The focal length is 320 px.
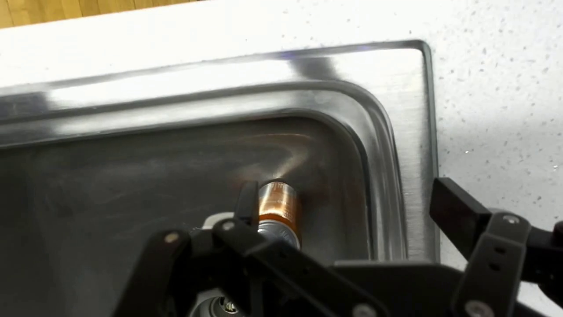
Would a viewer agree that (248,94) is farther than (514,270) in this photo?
Yes

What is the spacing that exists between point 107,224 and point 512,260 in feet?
1.273

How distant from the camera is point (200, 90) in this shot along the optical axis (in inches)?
8.63

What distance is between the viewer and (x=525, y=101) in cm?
23.0

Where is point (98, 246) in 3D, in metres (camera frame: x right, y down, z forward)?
(-0.216, 0.102, 0.376)

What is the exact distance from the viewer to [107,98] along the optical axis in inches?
8.69

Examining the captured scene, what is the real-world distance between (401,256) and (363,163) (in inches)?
3.06

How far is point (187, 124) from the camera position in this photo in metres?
0.237

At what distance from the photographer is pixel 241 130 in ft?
1.119

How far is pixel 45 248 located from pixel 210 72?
30.4 cm

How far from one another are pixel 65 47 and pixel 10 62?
0.041 meters

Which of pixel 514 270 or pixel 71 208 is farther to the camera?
pixel 71 208

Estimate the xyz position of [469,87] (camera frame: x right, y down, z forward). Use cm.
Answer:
(13.2, -5.0, 22.8)

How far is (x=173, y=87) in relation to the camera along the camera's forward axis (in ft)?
0.718

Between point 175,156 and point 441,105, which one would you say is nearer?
point 441,105

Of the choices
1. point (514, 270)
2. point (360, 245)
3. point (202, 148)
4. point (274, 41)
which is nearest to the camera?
point (514, 270)

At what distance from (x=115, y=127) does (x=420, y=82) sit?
0.713ft

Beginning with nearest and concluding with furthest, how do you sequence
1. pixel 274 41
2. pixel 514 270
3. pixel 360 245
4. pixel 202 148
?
pixel 514 270
pixel 274 41
pixel 360 245
pixel 202 148

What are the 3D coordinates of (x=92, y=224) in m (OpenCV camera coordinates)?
(-0.219, 0.075, 0.369)

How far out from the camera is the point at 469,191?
0.802 feet

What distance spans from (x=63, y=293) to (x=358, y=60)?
16.35 inches

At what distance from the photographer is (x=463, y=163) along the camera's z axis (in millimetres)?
240

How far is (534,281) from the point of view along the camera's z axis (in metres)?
0.116
